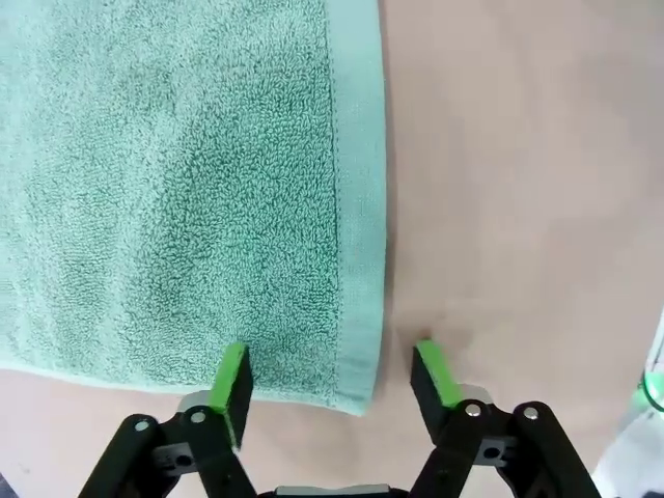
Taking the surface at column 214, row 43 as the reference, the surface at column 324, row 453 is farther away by 6 cm.
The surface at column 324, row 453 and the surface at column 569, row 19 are 22 cm apart.
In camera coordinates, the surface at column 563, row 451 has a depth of 7 cm.
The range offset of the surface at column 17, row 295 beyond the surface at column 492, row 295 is 3 cm.
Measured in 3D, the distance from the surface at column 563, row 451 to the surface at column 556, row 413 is 10 cm.
